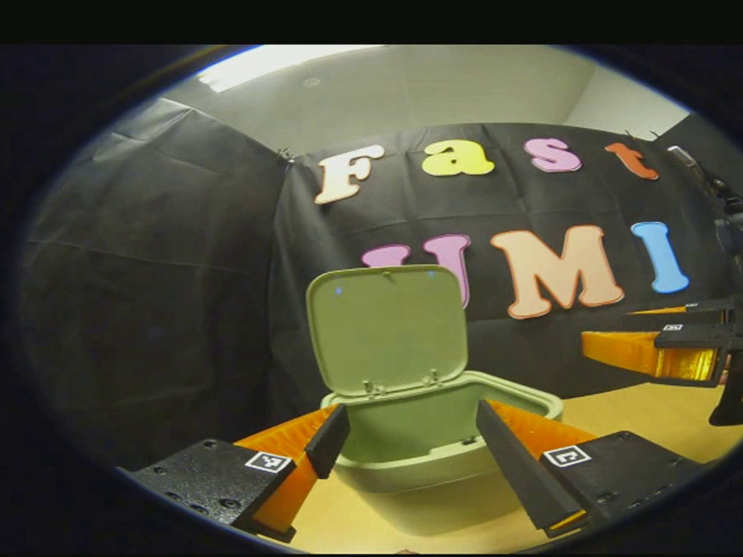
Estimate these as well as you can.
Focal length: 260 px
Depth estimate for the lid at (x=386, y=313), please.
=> 31.5 cm
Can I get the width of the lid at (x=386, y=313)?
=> 19.7 cm
